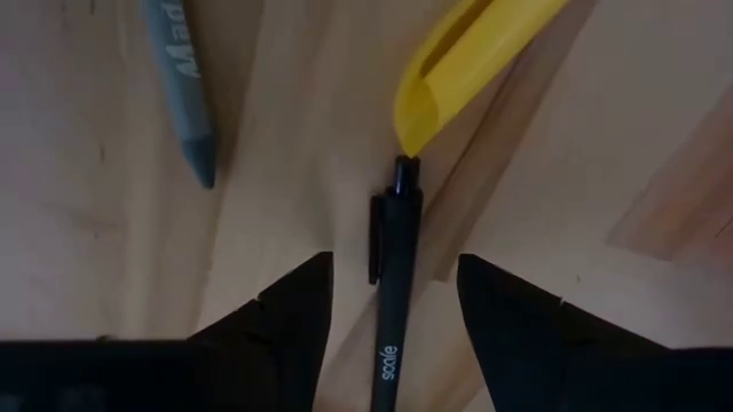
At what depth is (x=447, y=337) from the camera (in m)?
0.14

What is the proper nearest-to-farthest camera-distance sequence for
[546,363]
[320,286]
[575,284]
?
[546,363] → [320,286] → [575,284]

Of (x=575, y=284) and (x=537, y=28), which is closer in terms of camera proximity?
(x=537, y=28)

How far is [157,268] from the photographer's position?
0.362 feet

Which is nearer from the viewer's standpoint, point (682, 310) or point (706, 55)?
point (706, 55)

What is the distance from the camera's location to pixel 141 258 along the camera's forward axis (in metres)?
0.11

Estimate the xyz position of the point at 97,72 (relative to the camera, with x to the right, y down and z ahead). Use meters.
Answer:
(-0.059, -0.030, 0.080)

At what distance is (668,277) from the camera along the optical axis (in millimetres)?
126

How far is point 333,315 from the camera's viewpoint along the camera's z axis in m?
0.12

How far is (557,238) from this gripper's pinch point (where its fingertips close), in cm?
4.9

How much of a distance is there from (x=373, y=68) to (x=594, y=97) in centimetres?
5.5

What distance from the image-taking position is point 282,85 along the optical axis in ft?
0.28

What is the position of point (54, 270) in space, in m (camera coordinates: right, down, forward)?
(-0.093, 0.018, 0.108)

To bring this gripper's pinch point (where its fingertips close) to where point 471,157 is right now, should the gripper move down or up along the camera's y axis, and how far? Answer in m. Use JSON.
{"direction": "up", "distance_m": 0.033}

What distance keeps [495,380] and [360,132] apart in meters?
0.07

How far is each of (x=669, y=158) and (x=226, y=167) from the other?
0.392 ft

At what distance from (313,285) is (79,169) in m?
0.07

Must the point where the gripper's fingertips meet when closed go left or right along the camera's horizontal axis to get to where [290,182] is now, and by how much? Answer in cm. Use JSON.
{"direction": "left", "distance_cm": 3.1}

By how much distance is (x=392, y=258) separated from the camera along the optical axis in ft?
0.35

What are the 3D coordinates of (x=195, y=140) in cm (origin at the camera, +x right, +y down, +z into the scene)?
(-4.1, -1.6, 8.6)

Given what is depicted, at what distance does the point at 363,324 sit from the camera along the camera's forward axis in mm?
129

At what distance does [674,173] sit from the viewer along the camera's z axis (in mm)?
104

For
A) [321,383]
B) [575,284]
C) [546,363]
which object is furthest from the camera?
[321,383]

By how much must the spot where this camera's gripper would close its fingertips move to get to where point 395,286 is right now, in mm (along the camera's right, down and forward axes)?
(-2, 4, 3)

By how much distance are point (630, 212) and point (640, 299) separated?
42 millimetres
